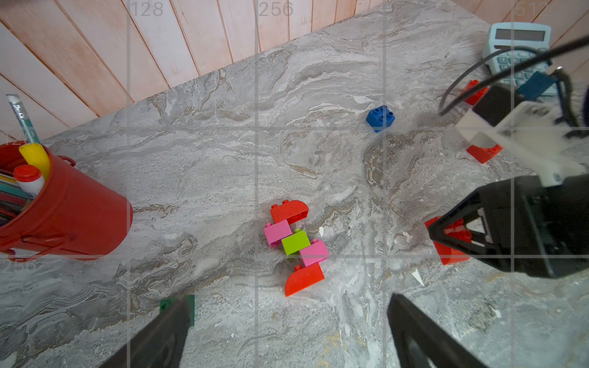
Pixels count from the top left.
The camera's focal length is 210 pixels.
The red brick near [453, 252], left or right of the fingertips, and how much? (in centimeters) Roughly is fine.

Right: 17 centimetres

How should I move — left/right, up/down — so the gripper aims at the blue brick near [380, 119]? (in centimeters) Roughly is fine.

Right: 15 centimetres, up: 3 centimetres

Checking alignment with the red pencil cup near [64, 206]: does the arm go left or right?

Left

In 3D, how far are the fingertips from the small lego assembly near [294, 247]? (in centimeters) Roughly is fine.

Approx. 15 centimetres

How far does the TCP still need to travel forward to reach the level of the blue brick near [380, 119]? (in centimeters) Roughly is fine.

Approx. 29 centimetres

